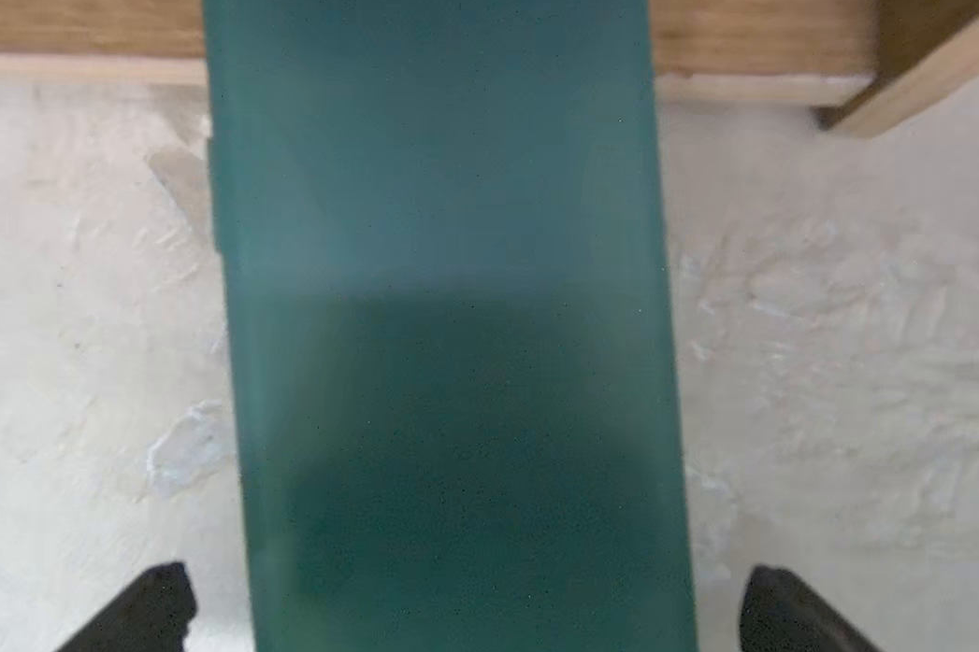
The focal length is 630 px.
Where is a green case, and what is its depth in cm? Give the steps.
Pixel: (441, 207)
Edges: (225, 272), (662, 238)
Span in the image = √((662 - 225)² + (272 - 238)²) = 438 px
Physical span ≈ 6.5 cm
Distance from the camera = focal length · physical span / span in the image = 630 · 6.5 / 438 = 9.3 cm
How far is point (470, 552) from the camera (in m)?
0.089
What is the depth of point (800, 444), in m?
0.126
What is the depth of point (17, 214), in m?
0.150
